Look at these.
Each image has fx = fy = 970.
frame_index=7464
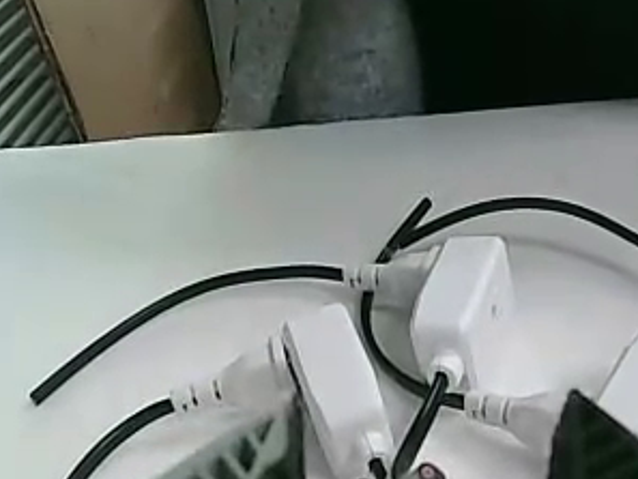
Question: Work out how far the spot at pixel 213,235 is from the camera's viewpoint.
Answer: about 13.0 inches

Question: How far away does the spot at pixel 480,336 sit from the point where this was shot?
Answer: about 10.2 inches

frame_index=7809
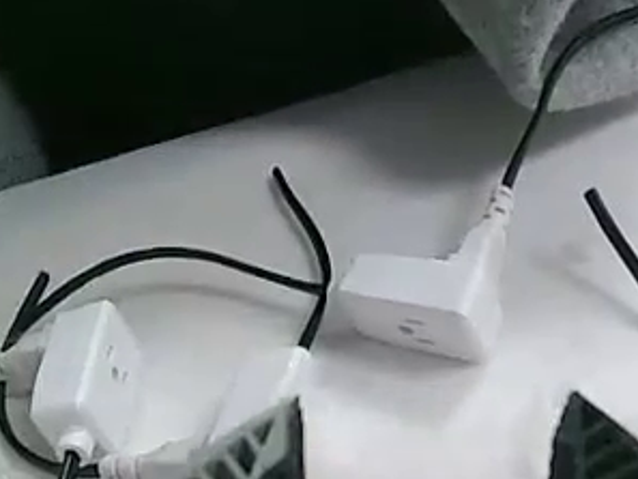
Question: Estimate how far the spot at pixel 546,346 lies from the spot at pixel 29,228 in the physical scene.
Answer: about 7.2 inches

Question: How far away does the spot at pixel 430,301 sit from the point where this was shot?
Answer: about 10.5 inches

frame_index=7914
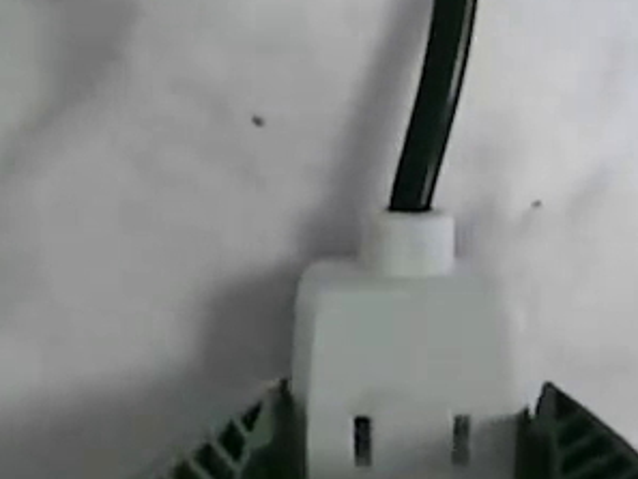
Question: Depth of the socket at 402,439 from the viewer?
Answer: about 4.4 inches

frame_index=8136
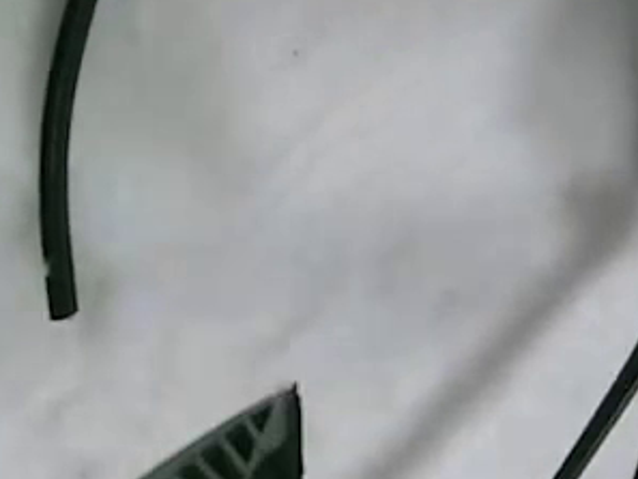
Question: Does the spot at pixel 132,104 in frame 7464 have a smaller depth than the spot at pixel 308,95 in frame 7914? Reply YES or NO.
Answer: NO

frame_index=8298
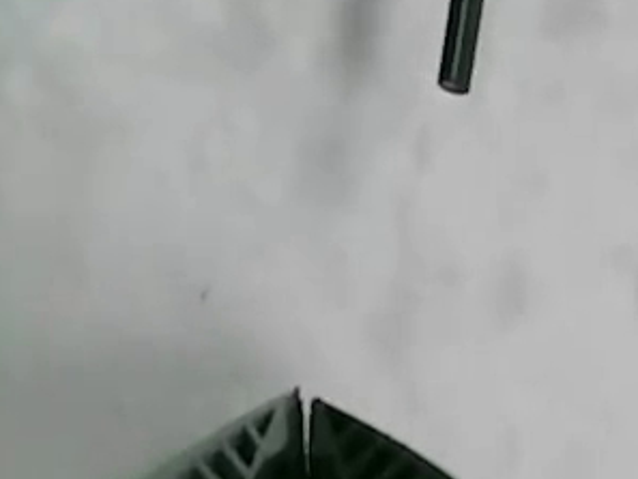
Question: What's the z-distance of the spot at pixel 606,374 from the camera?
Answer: about 5.3 inches

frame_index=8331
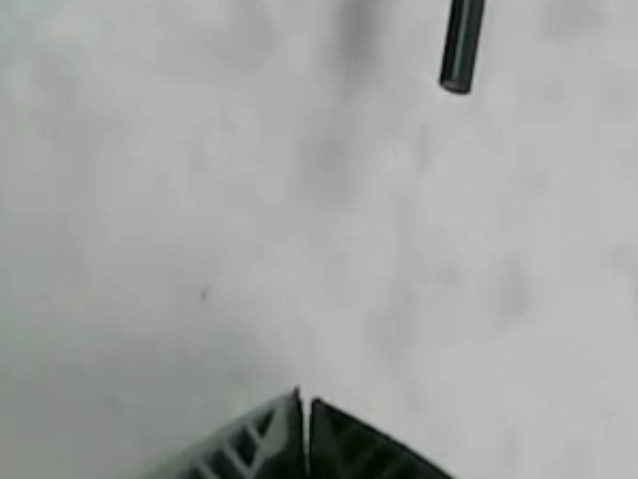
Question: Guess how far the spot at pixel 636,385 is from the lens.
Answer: about 5.3 inches

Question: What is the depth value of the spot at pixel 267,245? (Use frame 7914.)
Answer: about 5.1 inches

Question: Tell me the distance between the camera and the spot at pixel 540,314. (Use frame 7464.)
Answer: about 11.0 inches

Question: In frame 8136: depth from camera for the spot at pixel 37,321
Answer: about 6.3 inches

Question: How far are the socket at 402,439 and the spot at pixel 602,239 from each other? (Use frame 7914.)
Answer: about 1.7 inches

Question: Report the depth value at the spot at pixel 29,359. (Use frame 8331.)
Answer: about 5.4 inches

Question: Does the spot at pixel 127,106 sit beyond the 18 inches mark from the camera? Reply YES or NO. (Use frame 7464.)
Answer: YES

